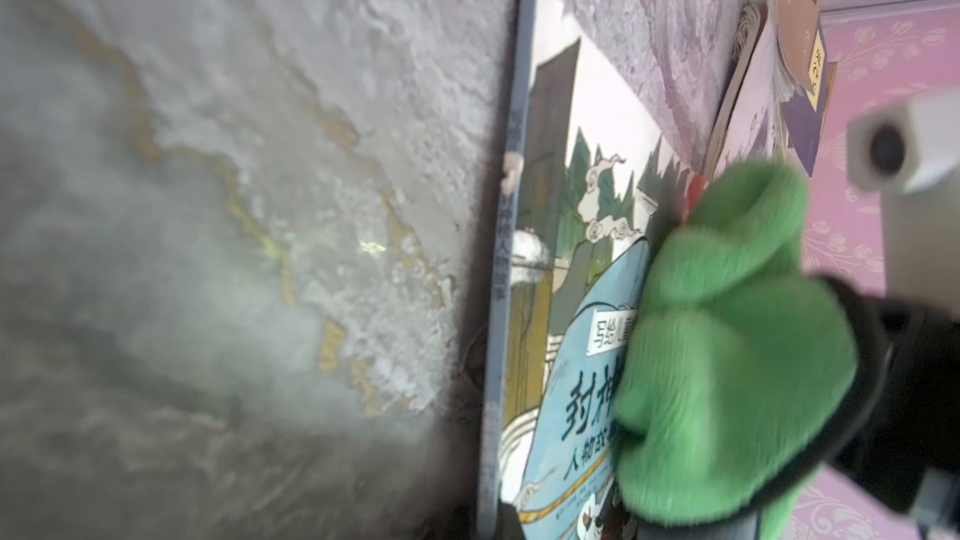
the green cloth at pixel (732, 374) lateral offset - Right: 0.084 m.
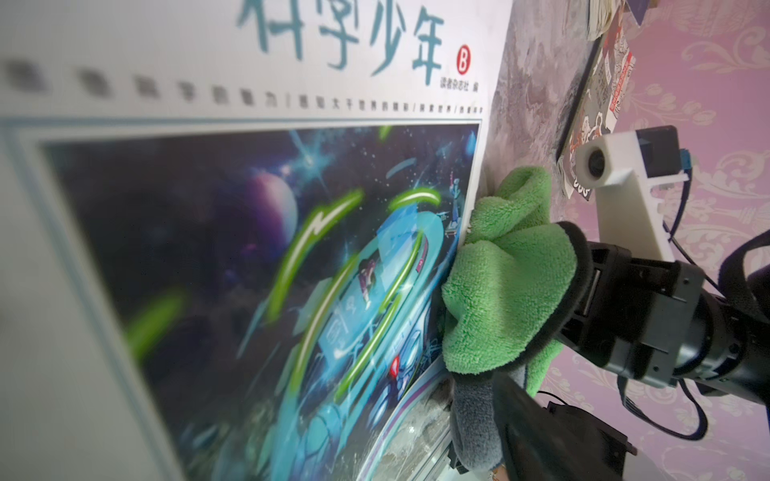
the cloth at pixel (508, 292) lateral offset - Right: 0.074 m.
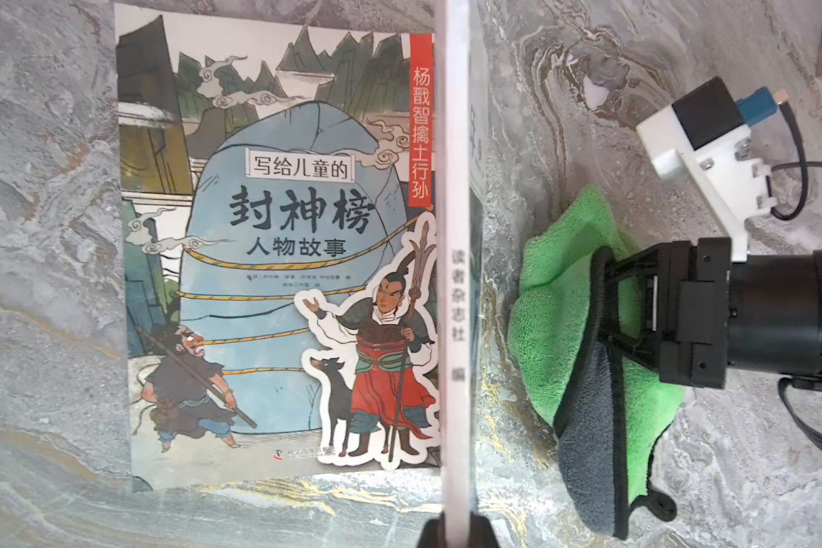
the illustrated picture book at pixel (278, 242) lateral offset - Left: 0.106 m.
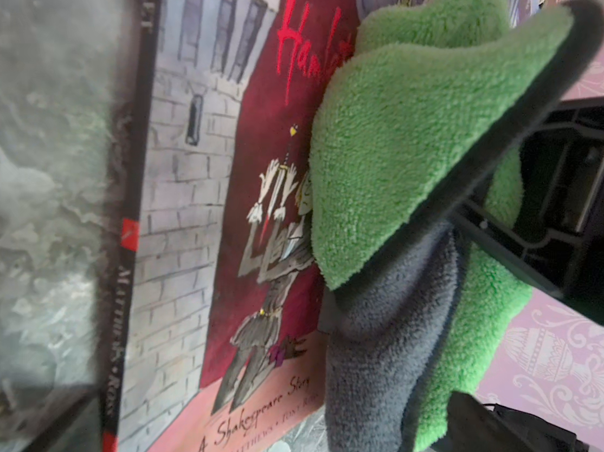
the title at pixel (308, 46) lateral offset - Right: 0.011 m.
